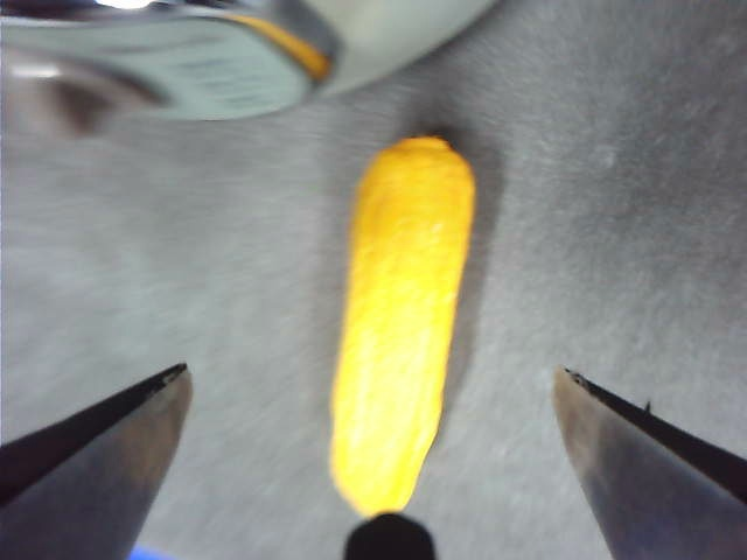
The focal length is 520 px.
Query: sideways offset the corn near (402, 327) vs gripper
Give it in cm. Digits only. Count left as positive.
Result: -0.7
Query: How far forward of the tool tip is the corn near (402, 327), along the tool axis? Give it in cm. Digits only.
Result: 4.2
